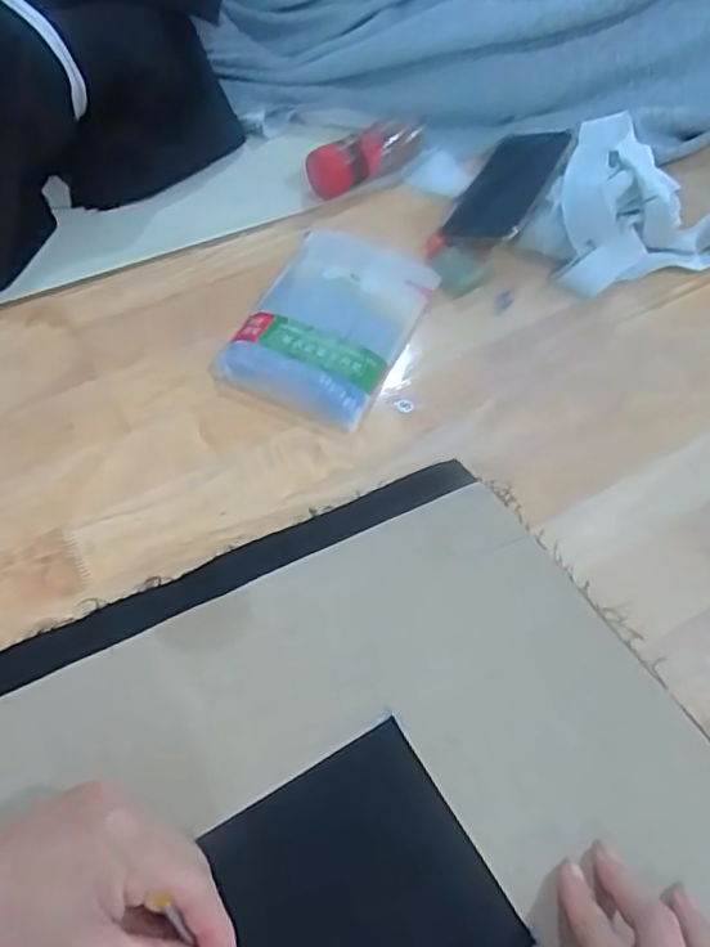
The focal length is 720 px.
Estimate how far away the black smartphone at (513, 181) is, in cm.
61.0
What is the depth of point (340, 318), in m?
0.535
